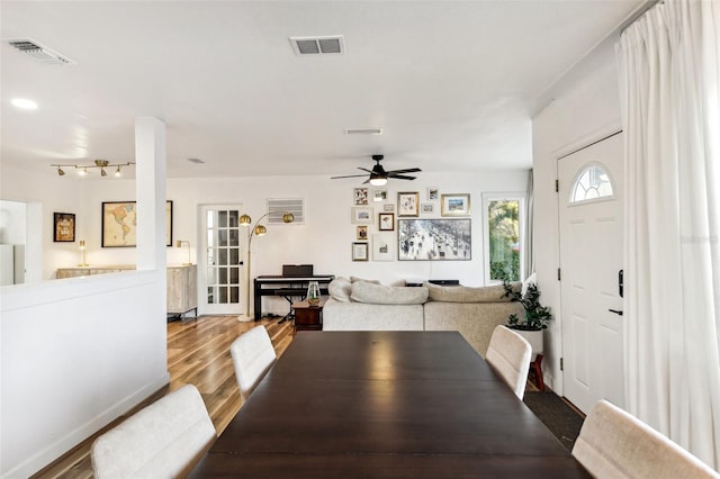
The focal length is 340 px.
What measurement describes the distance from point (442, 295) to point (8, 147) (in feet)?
17.5

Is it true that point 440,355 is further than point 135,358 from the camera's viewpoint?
No

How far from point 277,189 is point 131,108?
3.29 metres

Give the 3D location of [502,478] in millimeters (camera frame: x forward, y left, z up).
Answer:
(772, -325, -546)

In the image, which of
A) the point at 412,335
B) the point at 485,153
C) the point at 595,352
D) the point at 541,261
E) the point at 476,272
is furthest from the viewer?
the point at 476,272

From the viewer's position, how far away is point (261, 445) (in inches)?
35.4

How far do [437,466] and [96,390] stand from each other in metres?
2.67

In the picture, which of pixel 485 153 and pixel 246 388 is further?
pixel 485 153

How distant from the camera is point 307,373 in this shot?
1406 millimetres

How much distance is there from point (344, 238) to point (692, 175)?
5017mm

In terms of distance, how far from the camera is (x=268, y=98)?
278 cm

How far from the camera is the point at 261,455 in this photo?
0.86 metres

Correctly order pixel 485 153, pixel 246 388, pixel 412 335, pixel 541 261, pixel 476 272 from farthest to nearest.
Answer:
pixel 476 272 > pixel 485 153 > pixel 541 261 > pixel 412 335 > pixel 246 388

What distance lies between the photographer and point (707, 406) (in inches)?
54.7

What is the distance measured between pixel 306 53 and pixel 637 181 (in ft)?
6.54

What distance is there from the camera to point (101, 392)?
2463 mm

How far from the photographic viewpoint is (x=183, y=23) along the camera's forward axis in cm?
178

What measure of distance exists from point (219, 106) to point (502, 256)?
203 inches

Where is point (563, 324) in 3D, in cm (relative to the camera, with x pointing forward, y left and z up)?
(285, -171, -72)

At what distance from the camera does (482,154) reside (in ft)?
15.8

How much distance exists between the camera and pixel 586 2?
1.68 meters

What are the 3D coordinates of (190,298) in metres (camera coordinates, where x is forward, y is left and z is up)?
(5.85, 2.93, -1.02)

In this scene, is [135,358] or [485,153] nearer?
[135,358]
